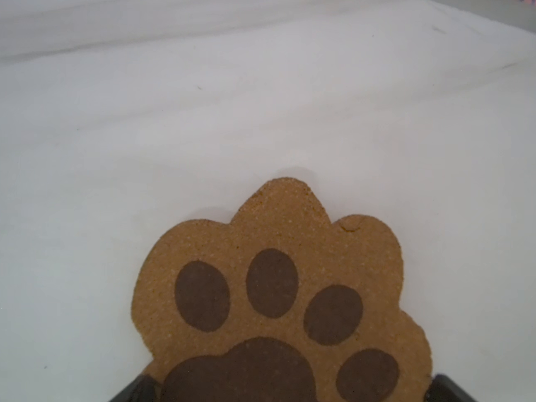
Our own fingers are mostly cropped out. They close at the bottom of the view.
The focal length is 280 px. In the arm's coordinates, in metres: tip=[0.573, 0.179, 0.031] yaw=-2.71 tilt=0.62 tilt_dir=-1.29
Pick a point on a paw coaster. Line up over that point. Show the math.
Paw coaster: at (279, 326)
Where the gripper would land: (285, 391)
Offset right in the picture ≈ -0.003 m
Offset up in the picture ≈ 0.020 m
Picture right, in the arm's axes = (cos(yaw), sin(yaw)) = (cos(-2.71), sin(-2.71)) = (-0.908, -0.418)
Picture up, in the arm's axes = (-sin(yaw), cos(yaw)) = (0.418, -0.908)
Move = offset right * picture right + offset up * picture up = -0.003 * (-0.908, -0.418) + 0.020 * (0.418, -0.908) = (0.011, -0.017) m
New position = tip + move = (0.573, 0.179) + (0.011, -0.017) = (0.584, 0.162) m
Length of the move = sqrt(0.011^2 + (-0.017)^2) = 0.02025 m
Lined up already (within 0.02 m)? 0.02025 >= 0.02, so no
